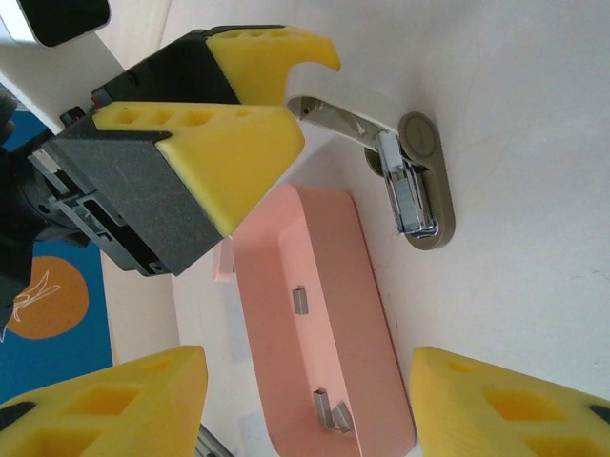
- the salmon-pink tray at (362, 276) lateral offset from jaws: right: 1.3 in
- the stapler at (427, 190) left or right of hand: right
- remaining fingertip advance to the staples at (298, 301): 7.0 in
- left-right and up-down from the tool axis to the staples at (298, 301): left: 0.3 in, down: 4.6 in
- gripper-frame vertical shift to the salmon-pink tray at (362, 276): down: 2.1 in
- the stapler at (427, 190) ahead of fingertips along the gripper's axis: 4.0 in
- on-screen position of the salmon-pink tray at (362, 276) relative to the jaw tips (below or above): above
